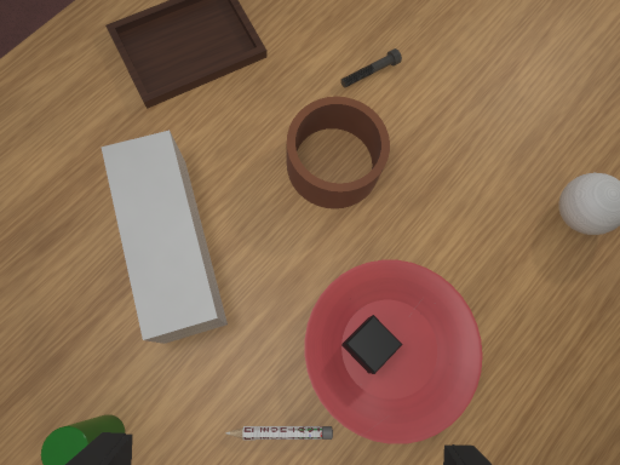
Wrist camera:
Prompt: Estimate depth: the cube at 372,344.
Response: 39.4 cm.

Prompt: How far away does the block at 162,239 sit from the point where this was shot?
Response: 37.9 cm.

Prompt: Which one is farther, camera-wise: the ball at 591,204 or the bolt at 373,68?
Response: The bolt.

Prompt: What's the range from the camera to the cylinder at 76,438?
Response: 32.8 cm.

Prompt: Between the bolt at 373,68 and the pencil at 283,432, what's the distance?
Response: 35.3 cm.

Prompt: How far from the camera would you say point 119,210 is?
Response: 38.4 cm.

